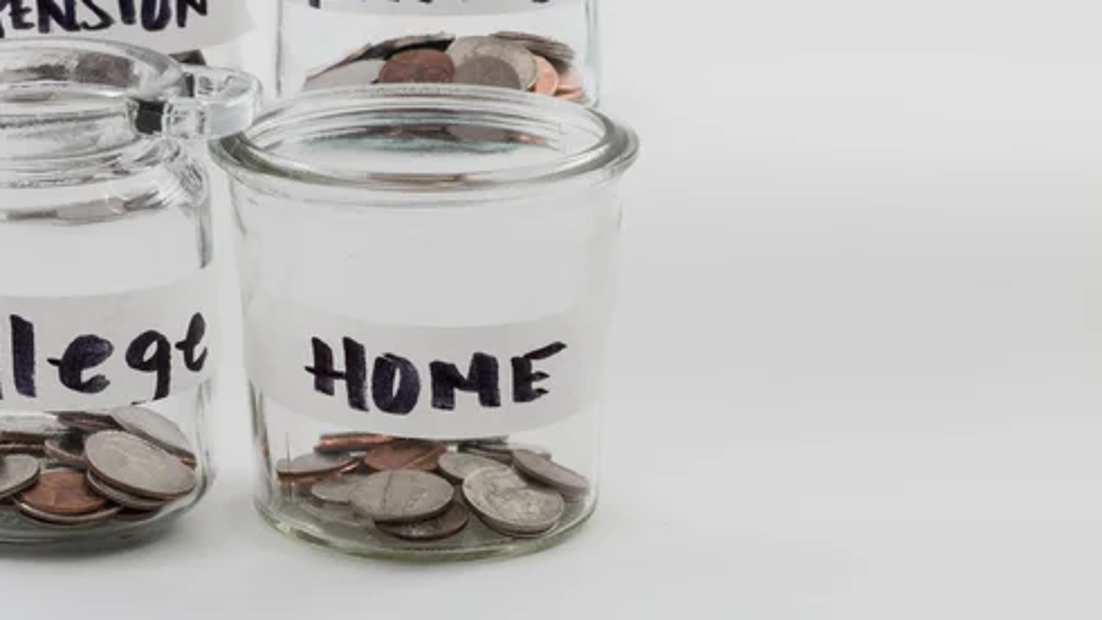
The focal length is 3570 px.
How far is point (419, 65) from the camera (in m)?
0.949
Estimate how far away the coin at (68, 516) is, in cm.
80.2
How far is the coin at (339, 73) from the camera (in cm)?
95.8
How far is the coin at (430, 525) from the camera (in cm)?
80.5
